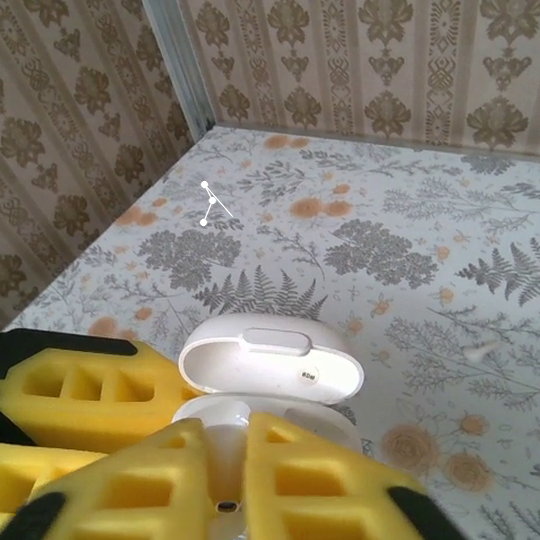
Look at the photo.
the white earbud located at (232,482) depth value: 9 centimeters
